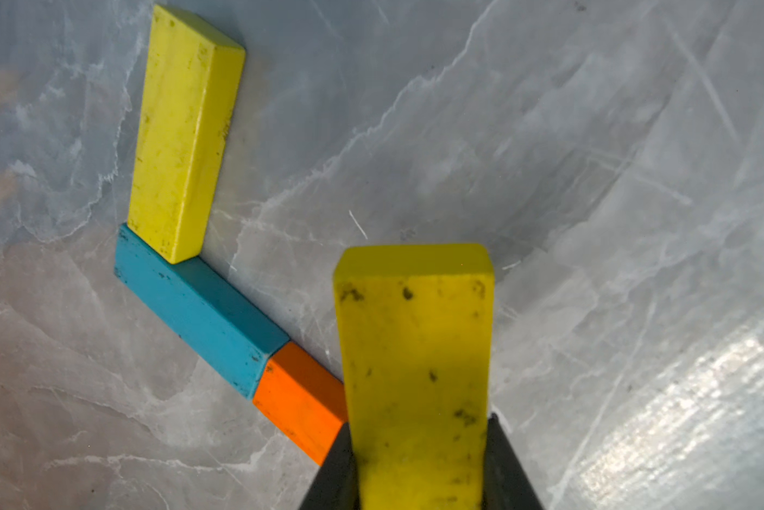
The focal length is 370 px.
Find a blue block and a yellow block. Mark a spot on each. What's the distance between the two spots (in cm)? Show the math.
Blue block: at (187, 293), depth: about 15.9 cm
Yellow block: at (411, 293), depth: about 6.6 cm
Offset in the image plane: about 10.2 cm
Depth offset = 15.9 - 6.6 = 9.3 cm
Straight-line distance = sqrt(offset in the image plane^2 + depth offset^2) = sqrt(10.2^2 + 9.3^2) = 13.8 cm
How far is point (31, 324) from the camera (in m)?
0.258
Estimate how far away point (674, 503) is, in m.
0.118
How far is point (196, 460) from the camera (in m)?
0.222
